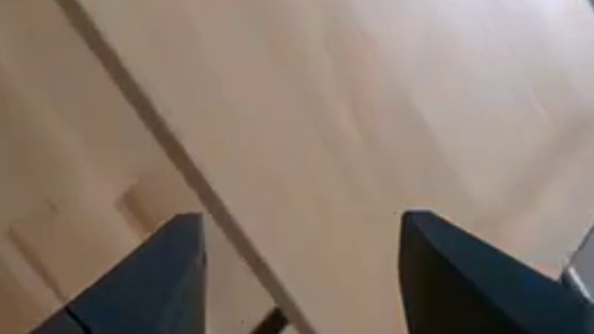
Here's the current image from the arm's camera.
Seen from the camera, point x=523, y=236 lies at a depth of 29 cm.
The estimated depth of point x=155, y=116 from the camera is 21 cm.
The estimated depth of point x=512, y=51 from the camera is 30 cm.
